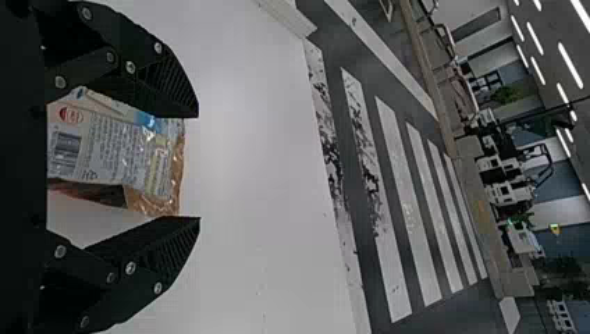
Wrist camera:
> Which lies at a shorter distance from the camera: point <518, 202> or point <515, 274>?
The nearer one is point <515, 274>.
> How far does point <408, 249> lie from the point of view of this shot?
It's roughly 2.84 metres from the lens.
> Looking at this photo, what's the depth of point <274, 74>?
0.59 metres or so.
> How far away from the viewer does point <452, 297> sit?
I'd say 3.42 metres.
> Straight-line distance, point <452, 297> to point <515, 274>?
Somewhere around 3.00 metres.
